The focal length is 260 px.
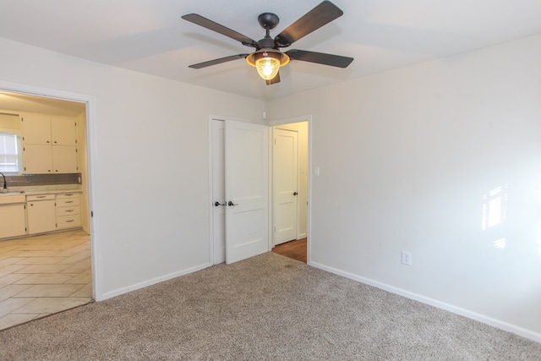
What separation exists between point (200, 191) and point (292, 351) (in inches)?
88.7

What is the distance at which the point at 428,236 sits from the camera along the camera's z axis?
2.70 metres

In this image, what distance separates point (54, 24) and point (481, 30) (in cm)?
325

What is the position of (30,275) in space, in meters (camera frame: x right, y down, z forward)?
(-3.15, 1.24, 3.42)

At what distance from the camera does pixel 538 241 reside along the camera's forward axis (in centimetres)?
213

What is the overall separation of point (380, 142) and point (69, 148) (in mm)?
6314

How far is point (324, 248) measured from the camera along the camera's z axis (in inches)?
141

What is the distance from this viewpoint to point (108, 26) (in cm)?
198

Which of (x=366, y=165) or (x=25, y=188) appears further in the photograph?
(x=25, y=188)

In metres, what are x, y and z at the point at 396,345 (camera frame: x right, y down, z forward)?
(1.01, 1.31, 2.07)

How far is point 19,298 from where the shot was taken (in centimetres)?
279

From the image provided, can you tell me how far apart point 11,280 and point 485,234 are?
532 cm

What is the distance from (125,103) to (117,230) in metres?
1.40

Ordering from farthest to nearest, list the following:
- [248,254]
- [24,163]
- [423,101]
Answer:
[24,163] > [248,254] > [423,101]

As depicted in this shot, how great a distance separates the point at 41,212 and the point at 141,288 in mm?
3858

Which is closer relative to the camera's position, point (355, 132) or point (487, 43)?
point (487, 43)

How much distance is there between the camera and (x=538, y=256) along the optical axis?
2.13 m

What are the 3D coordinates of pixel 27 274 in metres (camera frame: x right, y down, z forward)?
(-3.21, 1.24, 3.44)

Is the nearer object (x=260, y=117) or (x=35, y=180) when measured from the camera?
(x=260, y=117)

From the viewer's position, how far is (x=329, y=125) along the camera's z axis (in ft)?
11.3

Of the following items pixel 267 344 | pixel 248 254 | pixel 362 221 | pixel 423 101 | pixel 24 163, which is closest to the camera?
pixel 267 344

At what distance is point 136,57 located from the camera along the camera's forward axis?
255 cm

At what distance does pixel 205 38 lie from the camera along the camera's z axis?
2.12 metres
